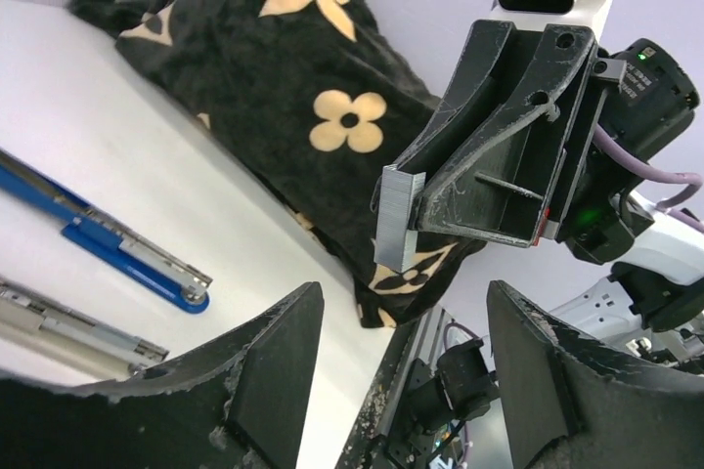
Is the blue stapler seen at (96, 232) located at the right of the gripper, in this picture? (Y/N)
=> N.
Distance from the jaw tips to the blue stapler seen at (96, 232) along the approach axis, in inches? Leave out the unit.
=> 7.3
